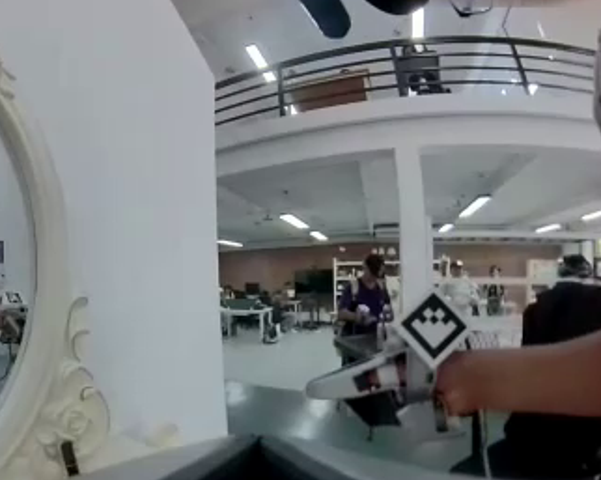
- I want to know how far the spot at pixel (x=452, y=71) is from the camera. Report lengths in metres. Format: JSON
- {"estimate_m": 3.1}
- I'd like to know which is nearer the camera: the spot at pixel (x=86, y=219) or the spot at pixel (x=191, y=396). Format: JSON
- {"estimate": "spot at pixel (x=86, y=219)"}
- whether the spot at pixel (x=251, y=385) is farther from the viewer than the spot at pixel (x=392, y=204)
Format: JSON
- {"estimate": false}
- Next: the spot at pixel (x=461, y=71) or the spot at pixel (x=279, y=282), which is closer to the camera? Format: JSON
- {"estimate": "spot at pixel (x=461, y=71)"}
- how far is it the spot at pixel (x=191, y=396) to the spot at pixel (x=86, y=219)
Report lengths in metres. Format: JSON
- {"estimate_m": 0.6}
